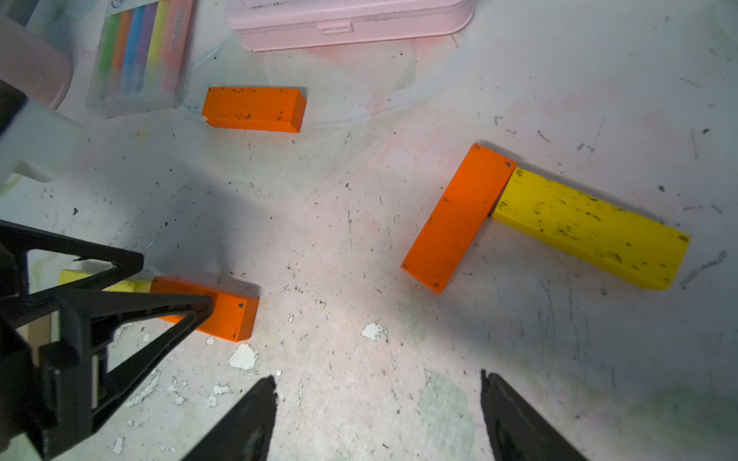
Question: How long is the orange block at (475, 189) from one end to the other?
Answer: 8.8 centimeters

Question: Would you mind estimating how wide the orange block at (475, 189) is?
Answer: 2.8 centimeters

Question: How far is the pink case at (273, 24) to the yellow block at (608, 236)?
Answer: 26.8 centimeters

